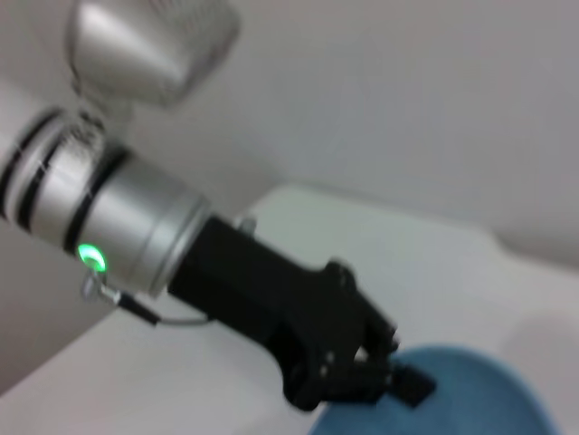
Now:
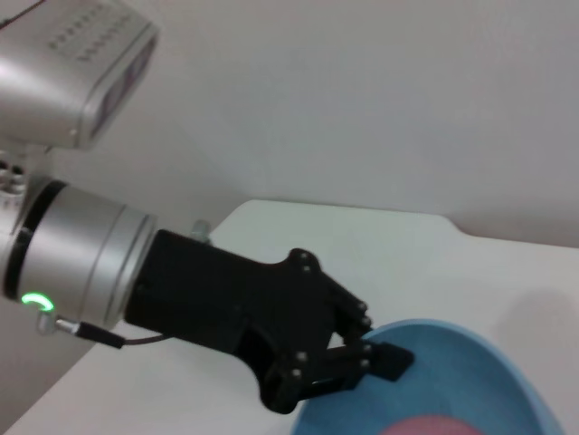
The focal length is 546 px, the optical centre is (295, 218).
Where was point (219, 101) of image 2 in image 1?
[275, 73]
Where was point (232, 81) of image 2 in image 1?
[292, 55]
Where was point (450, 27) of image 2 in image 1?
[533, 29]
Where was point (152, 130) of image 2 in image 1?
[201, 94]
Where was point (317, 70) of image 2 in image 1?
[383, 55]
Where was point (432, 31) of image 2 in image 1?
[514, 31]
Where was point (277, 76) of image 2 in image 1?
[340, 56]
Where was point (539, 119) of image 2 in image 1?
out of view
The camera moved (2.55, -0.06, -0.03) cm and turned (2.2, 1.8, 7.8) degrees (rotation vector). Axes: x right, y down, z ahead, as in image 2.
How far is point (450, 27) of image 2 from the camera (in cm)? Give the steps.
Same point in image 1: (533, 29)
Lens distortion: small
Without the rotation = (533, 29) rotated by (-2.2, -1.8, -7.8) degrees = (484, 26)
Parallax in x = 484 − 450 = 34 px
Pixels from centre = 484 − 295 = 189 px
Depth = (focal length × move right − pixels from centre × move ahead) ÷ parallax = (546 × 2.55 − 189 × (-0.03)) ÷ 34 = (1392.3 − (-5.67)) ÷ 34 = 1397.97 ÷ 34 = 41.1 cm
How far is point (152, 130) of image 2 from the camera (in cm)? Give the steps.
Same point in image 1: (201, 94)
Lens distortion: small
Without the rotation = (201, 94) rotated by (-2.2, -1.8, -7.8) degrees = (169, 130)
Parallax in x = 169 − 152 = 17 px
Pixels from centre = 169 − 295 = -126 px
Depth = (focal length × move right − pixels from centre × move ahead) ÷ parallax = (546 × 2.55 − (-126) × (-0.03)) ÷ 17 = (1392.3 − 3.78) ÷ 17 = 1388.52 ÷ 17 = 81.7 cm
